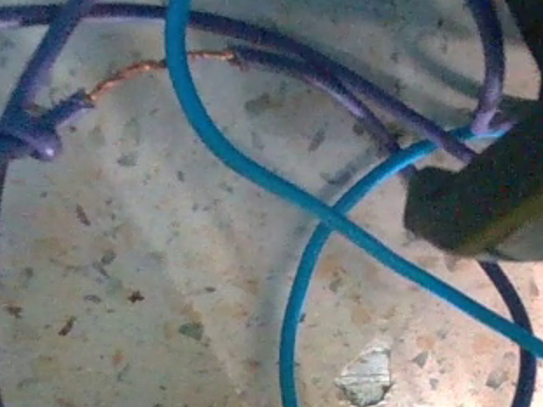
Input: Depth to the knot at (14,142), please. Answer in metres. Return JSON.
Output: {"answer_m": 0.066}
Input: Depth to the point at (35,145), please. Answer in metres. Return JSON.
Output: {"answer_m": 0.066}
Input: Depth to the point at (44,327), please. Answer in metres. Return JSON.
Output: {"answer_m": 0.077}
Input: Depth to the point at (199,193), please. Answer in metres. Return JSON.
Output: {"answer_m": 0.078}
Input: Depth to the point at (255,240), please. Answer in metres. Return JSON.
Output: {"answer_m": 0.081}
